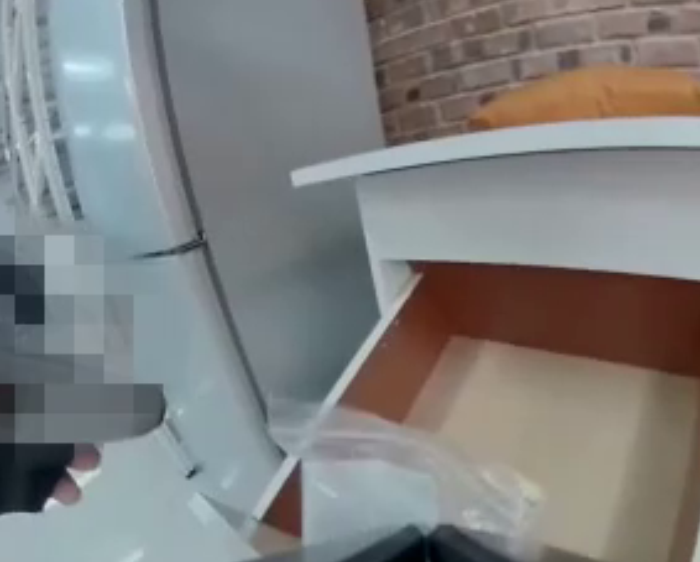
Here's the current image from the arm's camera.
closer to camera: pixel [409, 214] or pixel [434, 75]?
Pixel [409, 214]
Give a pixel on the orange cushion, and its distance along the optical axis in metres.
[592, 100], 0.474 meters
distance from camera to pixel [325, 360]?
0.768 meters
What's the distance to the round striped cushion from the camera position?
Not in view
